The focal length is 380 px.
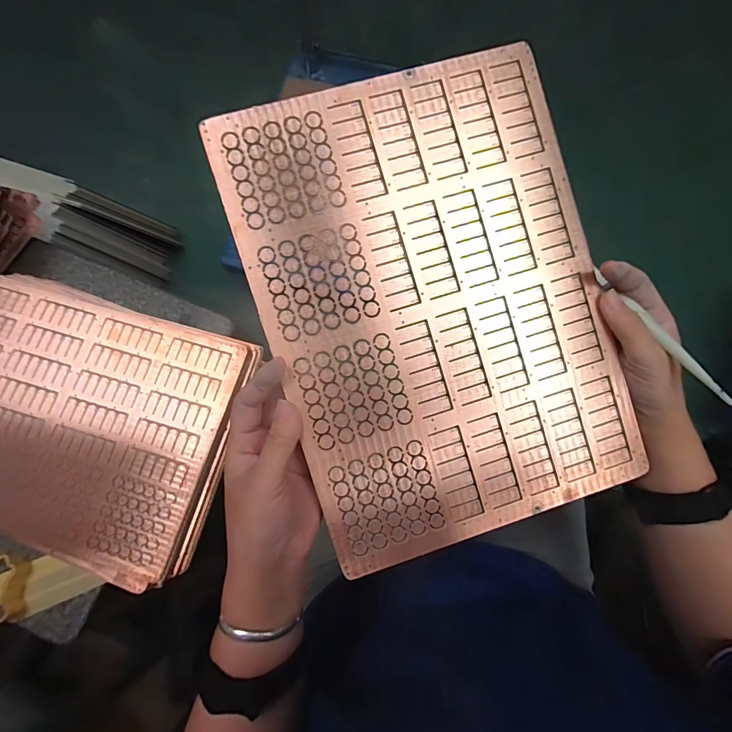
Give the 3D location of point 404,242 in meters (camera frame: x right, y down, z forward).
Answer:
(0.028, -0.088, 0.269)

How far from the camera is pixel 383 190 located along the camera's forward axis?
0.872 ft

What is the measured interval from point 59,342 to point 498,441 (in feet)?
1.516

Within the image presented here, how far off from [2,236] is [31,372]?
224 mm

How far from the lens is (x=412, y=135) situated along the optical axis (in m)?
0.267

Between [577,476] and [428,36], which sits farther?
[428,36]

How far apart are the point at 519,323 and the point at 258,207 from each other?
7.95 inches

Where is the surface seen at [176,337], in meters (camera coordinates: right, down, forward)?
(-0.204, -0.030, 0.424)

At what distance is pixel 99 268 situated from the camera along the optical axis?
1.754 ft

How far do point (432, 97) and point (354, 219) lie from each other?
0.342ft

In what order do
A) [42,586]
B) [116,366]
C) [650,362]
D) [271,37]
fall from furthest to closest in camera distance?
[271,37], [42,586], [116,366], [650,362]

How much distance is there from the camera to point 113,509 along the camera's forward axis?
0.392 m

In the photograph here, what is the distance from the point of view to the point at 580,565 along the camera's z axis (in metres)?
0.482

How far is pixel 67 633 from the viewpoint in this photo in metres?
0.443

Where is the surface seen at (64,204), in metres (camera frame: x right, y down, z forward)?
(-0.596, -0.321, 0.787)

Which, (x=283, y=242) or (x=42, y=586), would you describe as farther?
(x=42, y=586)

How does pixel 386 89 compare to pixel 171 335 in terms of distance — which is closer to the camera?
pixel 386 89

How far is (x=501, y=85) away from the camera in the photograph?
267 millimetres

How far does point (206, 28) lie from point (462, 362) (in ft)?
5.663

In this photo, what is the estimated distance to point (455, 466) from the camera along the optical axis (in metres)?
0.275

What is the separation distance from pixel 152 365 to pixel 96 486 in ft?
0.425

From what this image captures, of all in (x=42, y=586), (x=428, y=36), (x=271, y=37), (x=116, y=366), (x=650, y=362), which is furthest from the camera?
(x=271, y=37)

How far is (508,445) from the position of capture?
276mm
